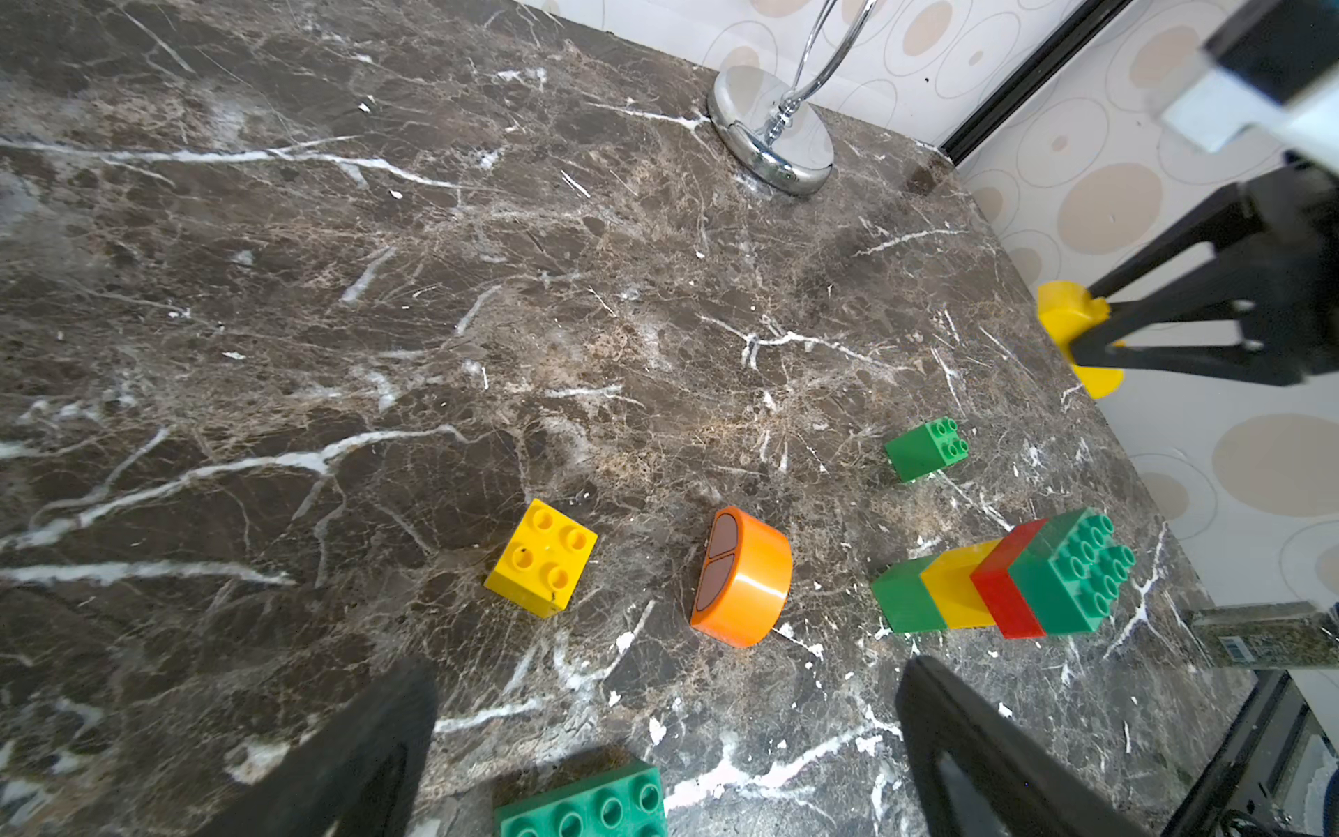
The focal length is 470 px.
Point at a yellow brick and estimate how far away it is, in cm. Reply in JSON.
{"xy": [537, 573], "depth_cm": 18.5}
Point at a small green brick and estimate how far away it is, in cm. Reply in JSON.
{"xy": [611, 803], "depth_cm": 18.2}
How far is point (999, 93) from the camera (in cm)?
67.9
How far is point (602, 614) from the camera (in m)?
0.227
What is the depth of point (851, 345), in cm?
40.3
